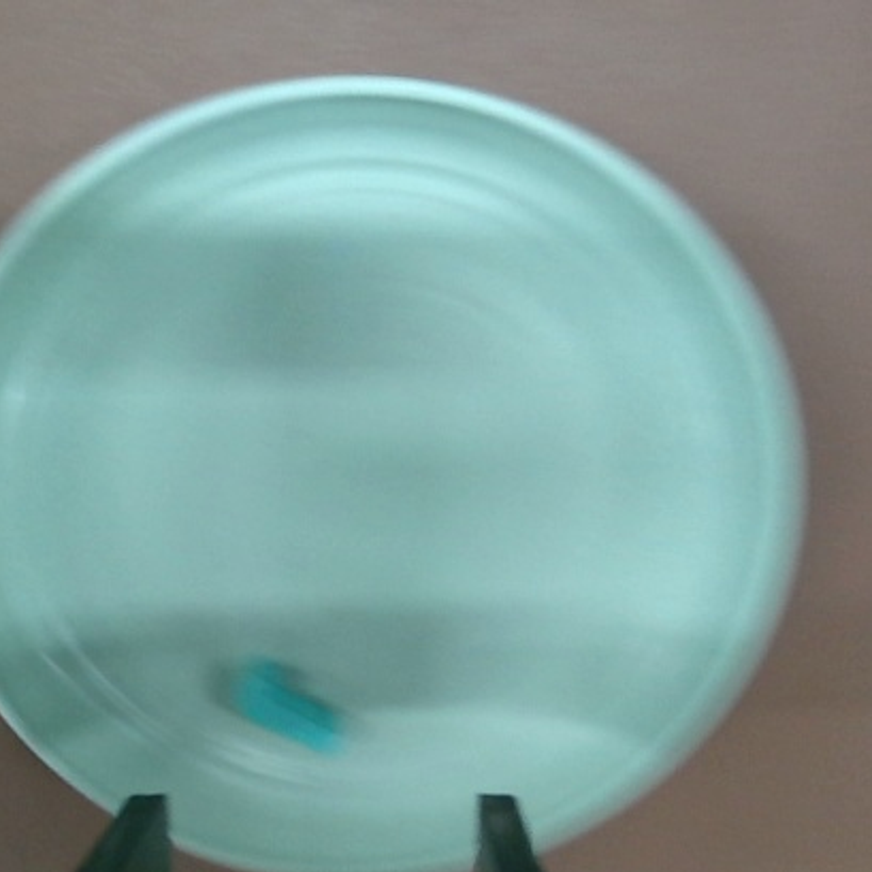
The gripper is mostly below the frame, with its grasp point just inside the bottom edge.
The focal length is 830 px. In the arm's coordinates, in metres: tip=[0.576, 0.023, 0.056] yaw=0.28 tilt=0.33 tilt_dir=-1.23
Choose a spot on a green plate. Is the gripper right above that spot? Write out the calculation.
Green plate: pixel (359, 389)
Going straight down, the gripper lands at: (328, 659)
Gap right in the picture ≈ 0.011 m
Gap up in the picture ≈ 0.073 m
Picture right, in the arm's axes = (cos(yaw), sin(yaw)) = (cos(0.28), sin(0.28)) = (0.961, 0.276)
Picture up, in the arm's axes = (-sin(yaw), cos(yaw)) = (-0.276, 0.961)
Move = gap right × picture right + gap up × picture up = 0.011 × (0.961, 0.276) + 0.073 × (-0.276, 0.961) = (-0.010, 0.073) m
Goal = tip + move = (0.576, 0.023) + (-0.010, 0.073) = (0.566, 0.096) m
Length of the move = √((-0.010)² + 0.073²) = 0.074 m
Lined up (within 0.02 m)? 0.074 ≥ 0.02, so no
